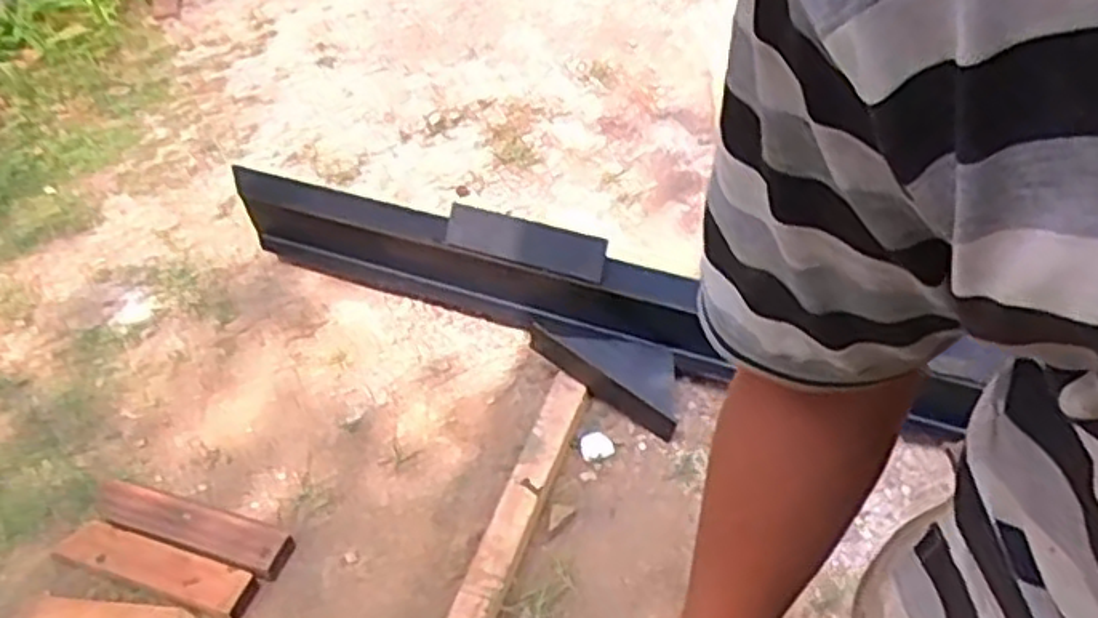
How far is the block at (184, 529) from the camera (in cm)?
148.8
